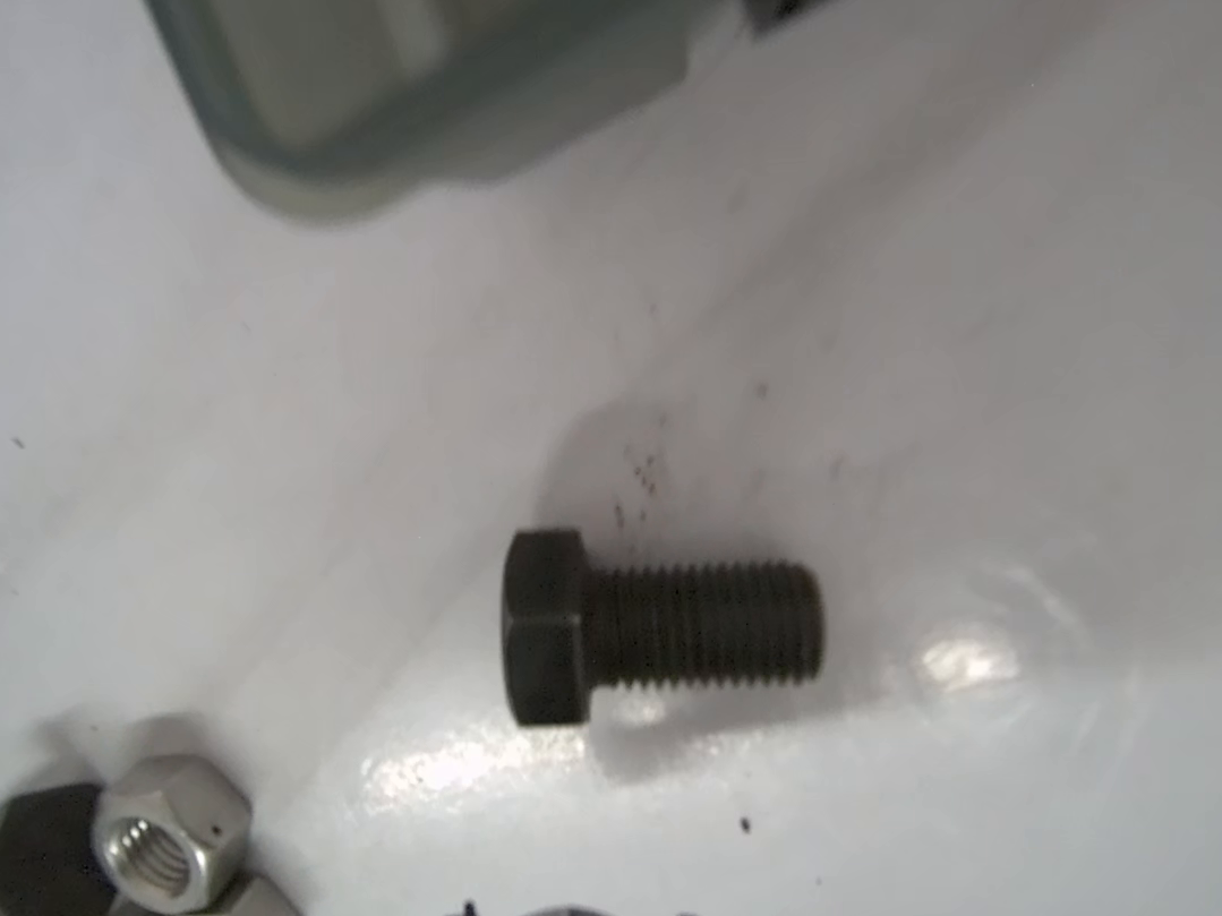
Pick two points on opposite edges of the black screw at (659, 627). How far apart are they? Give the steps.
Physical span: about 3.9 cm
Edge pixels: (502, 627), (823, 627)
Span in the image = 823 - 502 = 321 px
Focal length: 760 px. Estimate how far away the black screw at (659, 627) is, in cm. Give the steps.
Depth = focal length * physical span / span in the image = 760 * 3.9 / 321 = 9.2 cm
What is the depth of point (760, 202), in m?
0.092
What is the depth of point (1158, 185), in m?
0.083
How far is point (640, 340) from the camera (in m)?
0.100
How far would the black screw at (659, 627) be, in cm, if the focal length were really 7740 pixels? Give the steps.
Depth = focal length * physical span / span in the image = 7740 * 3.9 / 321 = 94.0 cm
